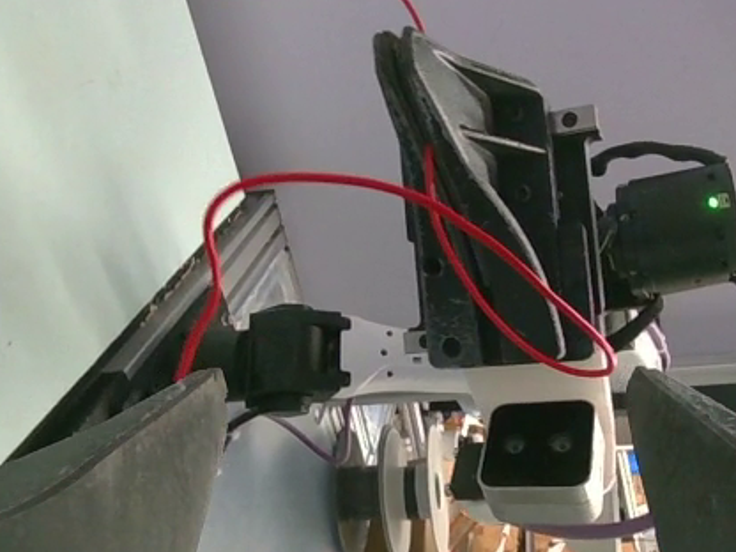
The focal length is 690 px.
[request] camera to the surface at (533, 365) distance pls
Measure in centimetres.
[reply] about 26 cm
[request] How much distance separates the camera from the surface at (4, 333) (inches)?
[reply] about 18 in
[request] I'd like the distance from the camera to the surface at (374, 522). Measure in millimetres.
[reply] about 1122 mm
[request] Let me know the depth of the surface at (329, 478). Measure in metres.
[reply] about 0.99 m
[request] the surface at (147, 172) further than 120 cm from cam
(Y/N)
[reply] N
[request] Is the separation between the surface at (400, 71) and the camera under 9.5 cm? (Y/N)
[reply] N
